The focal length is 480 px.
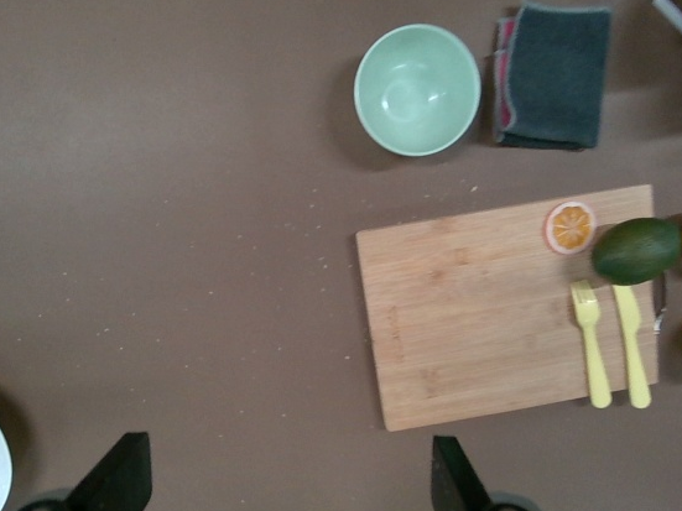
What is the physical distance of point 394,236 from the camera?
520mm

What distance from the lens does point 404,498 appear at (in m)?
0.58

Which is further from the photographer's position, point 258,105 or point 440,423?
point 440,423

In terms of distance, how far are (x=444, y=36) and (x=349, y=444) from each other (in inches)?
17.92

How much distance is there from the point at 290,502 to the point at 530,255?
1.342ft

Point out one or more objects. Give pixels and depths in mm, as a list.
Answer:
- cutting board (485, 309): 538 mm
- dark folded cloth (556, 73): 497 mm
- mint green bowl (417, 89): 498 mm

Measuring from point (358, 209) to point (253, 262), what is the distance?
0.426 feet

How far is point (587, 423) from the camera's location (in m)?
0.58

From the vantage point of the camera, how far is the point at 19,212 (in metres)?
0.51

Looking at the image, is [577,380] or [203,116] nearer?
[203,116]

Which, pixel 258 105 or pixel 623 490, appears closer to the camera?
pixel 258 105

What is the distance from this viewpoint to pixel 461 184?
1.742 ft

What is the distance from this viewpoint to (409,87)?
1.634ft

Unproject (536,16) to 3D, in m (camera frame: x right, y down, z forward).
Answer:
(0.197, -0.240, 0.493)

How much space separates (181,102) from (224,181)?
3.63 inches

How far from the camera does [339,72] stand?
507 mm

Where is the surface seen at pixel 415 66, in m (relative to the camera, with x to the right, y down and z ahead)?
(0.074, -0.190, 0.489)

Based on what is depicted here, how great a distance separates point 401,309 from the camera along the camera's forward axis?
53.2cm
